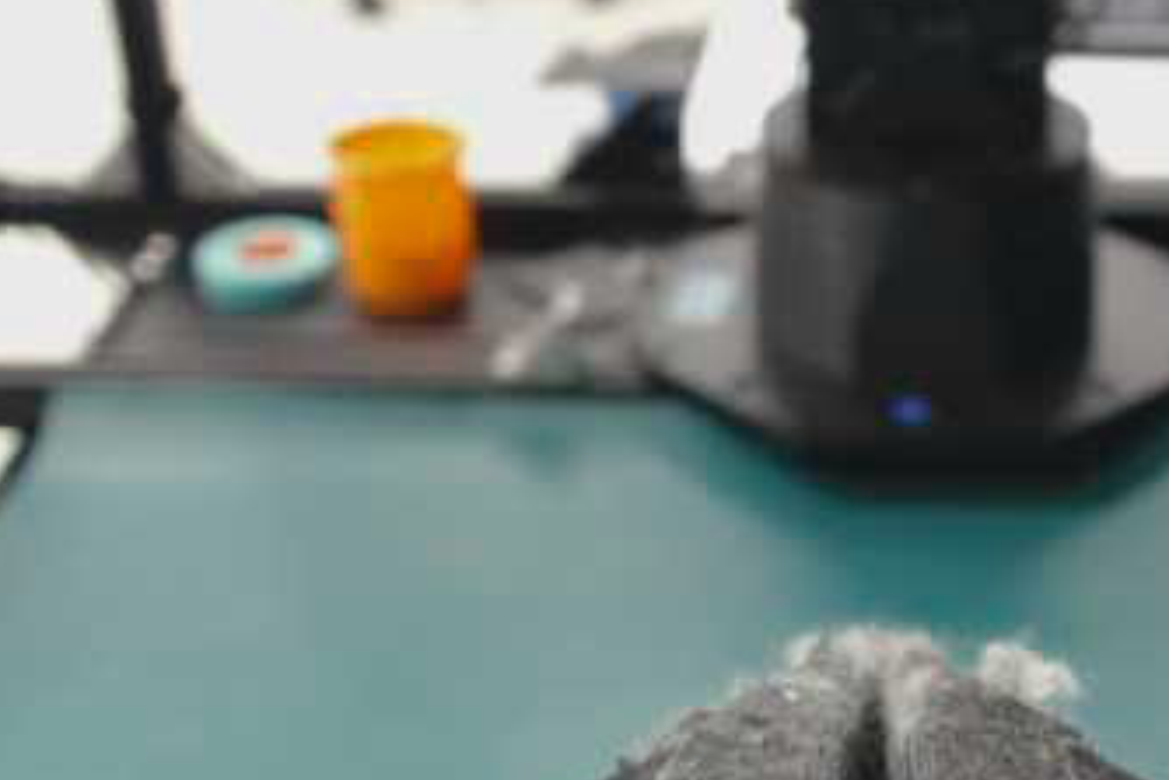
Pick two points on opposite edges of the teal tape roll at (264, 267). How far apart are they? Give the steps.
Actual span ≈ 5.5 cm
Edges: (190, 265), (334, 265)
Span in pixels = 334 - 190 = 144 px
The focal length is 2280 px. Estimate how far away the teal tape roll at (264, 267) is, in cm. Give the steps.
Depth = focal length * actual span / span in pixels = 2280 * 5.5 / 144 = 87.1 cm
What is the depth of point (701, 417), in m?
0.822
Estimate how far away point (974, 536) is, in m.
0.757
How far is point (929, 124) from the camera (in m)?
0.765
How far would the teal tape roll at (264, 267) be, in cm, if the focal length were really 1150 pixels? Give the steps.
Depth = focal length * actual span / span in pixels = 1150 * 5.5 / 144 = 43.9 cm
